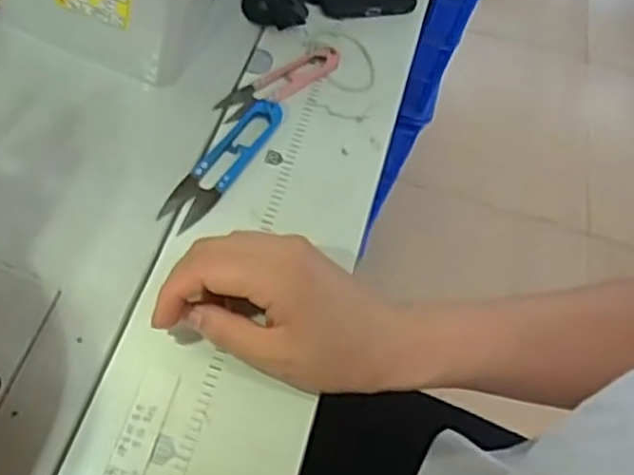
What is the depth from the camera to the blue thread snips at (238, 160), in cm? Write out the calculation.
Edge pixels: (265, 98), (159, 219)
Real size across the view ≈ 10.4 cm
Size in the image = √((265 - 159)² + (219 - 98)²) = 161 px
Focal length ≈ 730 px
Depth = focal length · real size / size in the image = 730 · 10.4 / 161 = 47.2 cm
